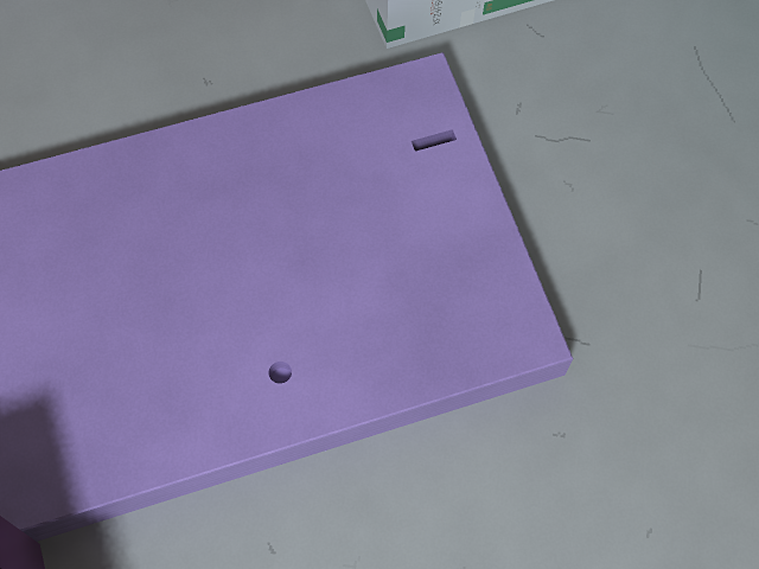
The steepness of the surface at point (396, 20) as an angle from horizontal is 90°.
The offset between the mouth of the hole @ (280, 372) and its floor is 6 mm.
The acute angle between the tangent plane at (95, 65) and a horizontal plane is 0°.
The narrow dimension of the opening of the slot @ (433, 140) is 4 mm.
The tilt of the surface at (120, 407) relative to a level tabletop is 0°.
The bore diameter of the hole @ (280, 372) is 7 mm.
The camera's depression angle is 66°.
